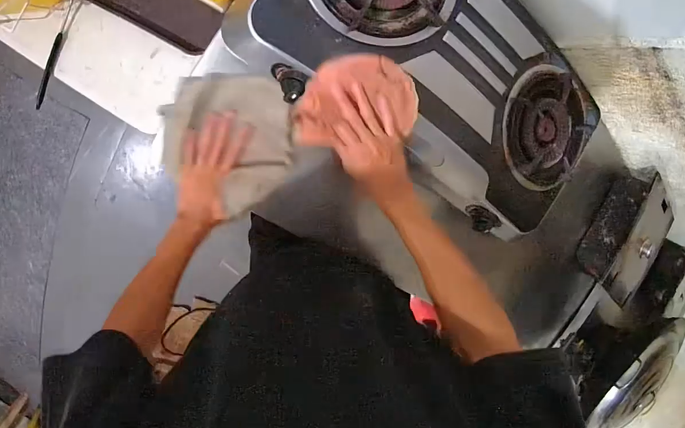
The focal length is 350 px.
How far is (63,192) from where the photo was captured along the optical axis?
113.3cm

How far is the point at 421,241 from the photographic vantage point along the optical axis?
1.524 feet

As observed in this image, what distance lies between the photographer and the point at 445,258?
0.43 m

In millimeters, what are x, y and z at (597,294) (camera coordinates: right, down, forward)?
(771, 249, 836)

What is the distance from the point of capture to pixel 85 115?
1.07m

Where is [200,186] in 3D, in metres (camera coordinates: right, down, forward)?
(-0.217, -0.040, 0.504)

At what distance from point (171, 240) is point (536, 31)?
2.245 ft

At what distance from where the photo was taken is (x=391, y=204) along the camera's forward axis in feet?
1.59

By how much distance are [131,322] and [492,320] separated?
0.45 metres

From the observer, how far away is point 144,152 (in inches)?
47.16

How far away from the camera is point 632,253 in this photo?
2.195 feet

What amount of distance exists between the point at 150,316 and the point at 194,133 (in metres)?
0.27

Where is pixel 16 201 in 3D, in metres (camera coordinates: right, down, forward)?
(-1.500, -0.043, 1.092)

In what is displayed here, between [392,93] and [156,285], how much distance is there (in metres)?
0.42

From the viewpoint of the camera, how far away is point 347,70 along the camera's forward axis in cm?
44.4

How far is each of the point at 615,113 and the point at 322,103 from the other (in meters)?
0.69

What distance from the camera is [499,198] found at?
585 millimetres
